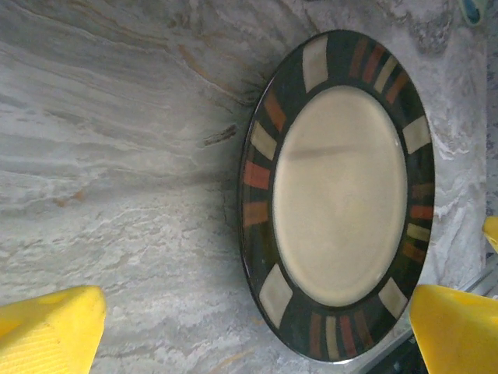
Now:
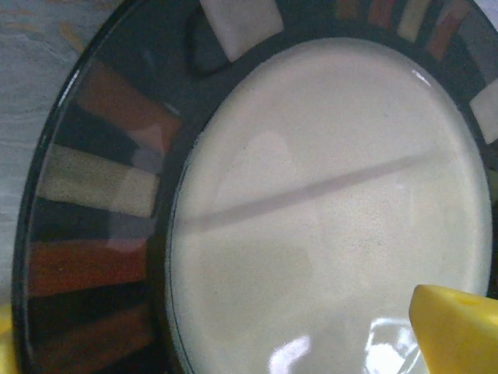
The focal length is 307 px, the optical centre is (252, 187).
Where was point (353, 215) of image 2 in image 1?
[328, 172]
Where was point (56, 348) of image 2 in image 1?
on the gripper
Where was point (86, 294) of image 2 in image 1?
on the gripper
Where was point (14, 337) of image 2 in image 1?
on the gripper
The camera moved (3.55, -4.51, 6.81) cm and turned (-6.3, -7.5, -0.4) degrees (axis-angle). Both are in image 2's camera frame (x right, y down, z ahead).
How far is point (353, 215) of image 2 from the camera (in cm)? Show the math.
Match in image 1: (328, 172)
Lens distortion: small
With the camera's turn undone = (328, 172) rotated by (6.3, 7.5, 0.4) degrees = (374, 137)
Parallax in y = 137 - 215 = -78 px
Pixels from centre = 137 - 187 = -50 px
Depth = (focal length * move down - pixels from centre * move ahead) / parallax = (307 * (-4.51) - (-50) * 6.81) / (-78) = (-1384.57 - (-340.5)) / (-78) = -1044.07 / (-78) = 13.4 cm
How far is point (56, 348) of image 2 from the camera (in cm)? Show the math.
Match in image 1: it moves with the camera, so can't triangulate
Depth by eye ≈ 7.3 cm
